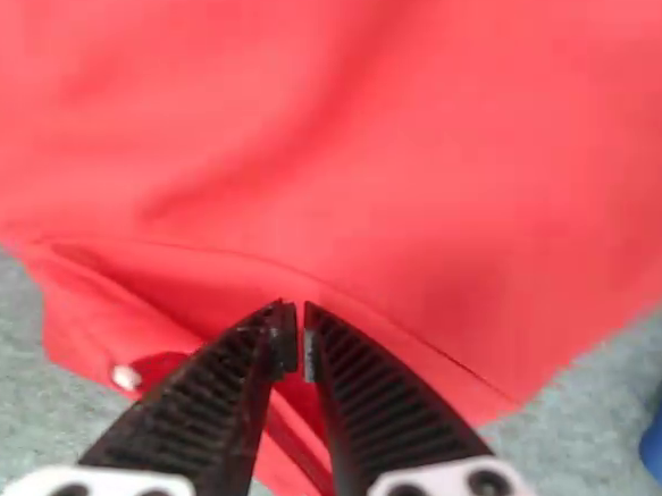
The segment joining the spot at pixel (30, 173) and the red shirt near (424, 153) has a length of 99 mm.
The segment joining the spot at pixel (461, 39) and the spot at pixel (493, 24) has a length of 7 mm.
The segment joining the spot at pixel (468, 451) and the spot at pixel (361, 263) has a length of 64 mm.
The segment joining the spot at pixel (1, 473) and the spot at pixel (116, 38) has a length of 172 mm.
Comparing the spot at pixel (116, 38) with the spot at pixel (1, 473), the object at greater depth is the spot at pixel (1, 473).
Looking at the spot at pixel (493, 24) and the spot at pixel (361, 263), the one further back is the spot at pixel (361, 263).
